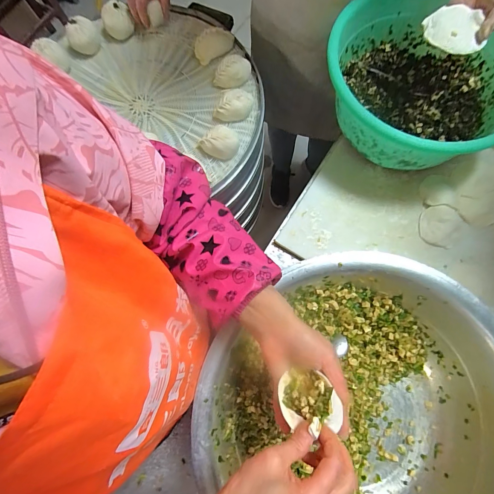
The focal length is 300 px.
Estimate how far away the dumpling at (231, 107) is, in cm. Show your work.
Edge pixels: (215, 105), (254, 105)
Physical size ≈ 8.4 cm
Size in the image = 254 - 215 = 39 px
Depth = focal length * physical size / size in the image = 300 * 8.4 / 39 = 64.6 cm
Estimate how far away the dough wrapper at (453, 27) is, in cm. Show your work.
Edge pixels: (423, 38), (486, 39)
Physical size ≈ 9.7 cm
Size in the image = sqrt((486 - 423)^2 + (39 - 38)^2) = 63 px
Depth = focal length * physical size / size in the image = 300 * 9.7 / 63 = 46.2 cm
